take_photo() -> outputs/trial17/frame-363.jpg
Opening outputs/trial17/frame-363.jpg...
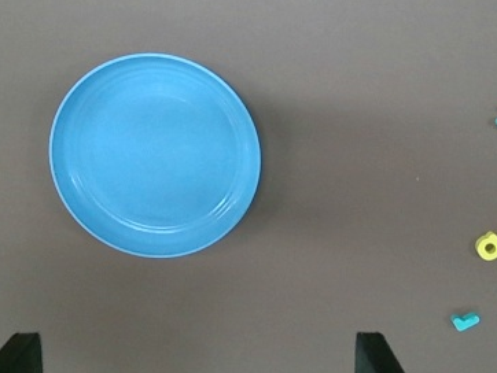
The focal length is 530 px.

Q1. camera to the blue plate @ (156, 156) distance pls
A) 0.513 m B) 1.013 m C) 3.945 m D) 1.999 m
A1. A) 0.513 m

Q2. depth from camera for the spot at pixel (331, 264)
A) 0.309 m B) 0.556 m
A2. B) 0.556 m

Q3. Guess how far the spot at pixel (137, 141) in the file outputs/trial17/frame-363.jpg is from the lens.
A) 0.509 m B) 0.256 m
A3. A) 0.509 m

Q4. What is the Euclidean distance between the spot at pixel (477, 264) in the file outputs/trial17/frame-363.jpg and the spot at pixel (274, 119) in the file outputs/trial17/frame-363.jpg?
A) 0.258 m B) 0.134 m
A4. A) 0.258 m

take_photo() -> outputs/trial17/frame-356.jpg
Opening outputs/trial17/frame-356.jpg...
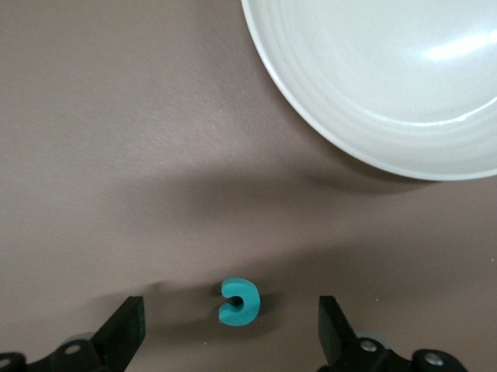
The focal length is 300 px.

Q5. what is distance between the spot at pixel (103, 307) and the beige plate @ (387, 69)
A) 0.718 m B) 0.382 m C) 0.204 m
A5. C) 0.204 m

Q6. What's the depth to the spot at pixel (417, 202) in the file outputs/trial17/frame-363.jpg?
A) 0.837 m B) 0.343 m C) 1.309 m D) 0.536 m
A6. D) 0.536 m

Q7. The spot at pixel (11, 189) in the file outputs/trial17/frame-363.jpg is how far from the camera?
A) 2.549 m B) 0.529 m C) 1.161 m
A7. B) 0.529 m

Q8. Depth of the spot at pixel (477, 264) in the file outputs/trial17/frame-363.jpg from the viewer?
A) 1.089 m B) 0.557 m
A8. B) 0.557 m

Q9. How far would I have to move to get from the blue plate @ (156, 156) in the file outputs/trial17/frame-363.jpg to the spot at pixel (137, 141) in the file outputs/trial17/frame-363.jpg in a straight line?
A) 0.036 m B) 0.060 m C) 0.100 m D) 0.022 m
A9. D) 0.022 m

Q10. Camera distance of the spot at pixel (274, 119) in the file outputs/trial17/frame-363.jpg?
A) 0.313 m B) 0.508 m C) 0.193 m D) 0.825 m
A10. B) 0.508 m

